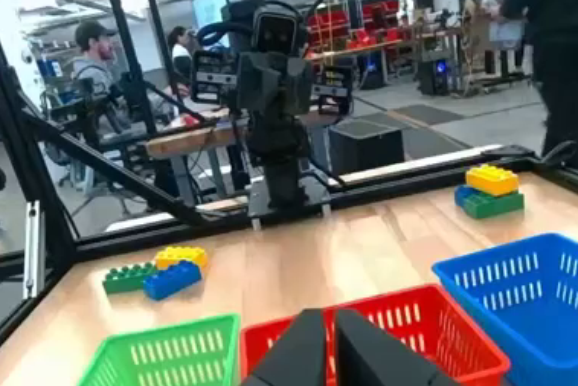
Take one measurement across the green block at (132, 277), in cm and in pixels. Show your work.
Real size ≈ 6.7 cm
Edge pixels: (102, 284), (153, 273)
Size in the image = √((153 - 102)² + (284 - 273)²) = 52 px
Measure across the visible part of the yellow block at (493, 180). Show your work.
Real size ≈ 6.4 cm
Edge pixels: (466, 174), (518, 187)
Size in the image = √((518 - 466)² + (187 - 174)²) = 54 px
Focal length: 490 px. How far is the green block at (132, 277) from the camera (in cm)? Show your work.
Distance from the camera = focal length × real size / size in the image = 490 × 6.7 / 52 = 63.1 cm
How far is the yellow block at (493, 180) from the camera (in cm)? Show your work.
Distance from the camera = focal length × real size / size in the image = 490 × 6.4 / 54 = 58.1 cm
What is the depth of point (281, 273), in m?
0.580
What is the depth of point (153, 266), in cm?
63.1
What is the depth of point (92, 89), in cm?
206.3
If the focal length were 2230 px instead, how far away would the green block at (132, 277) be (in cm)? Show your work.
Distance from the camera = focal length × real size / size in the image = 2230 × 6.7 / 52 = 287.3 cm
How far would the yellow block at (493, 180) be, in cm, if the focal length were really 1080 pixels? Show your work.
Distance from the camera = focal length × real size / size in the image = 1080 × 6.4 / 54 = 128.0 cm
